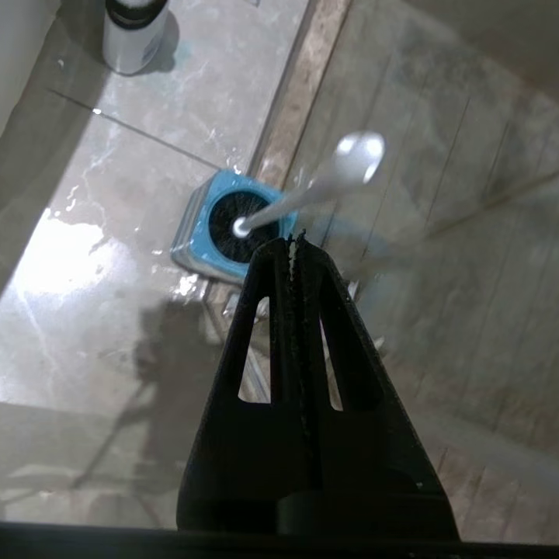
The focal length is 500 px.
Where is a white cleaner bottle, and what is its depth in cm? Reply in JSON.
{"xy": [139, 43], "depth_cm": 58.1}
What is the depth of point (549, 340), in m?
0.84
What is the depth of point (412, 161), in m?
0.77
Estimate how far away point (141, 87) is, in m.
0.67
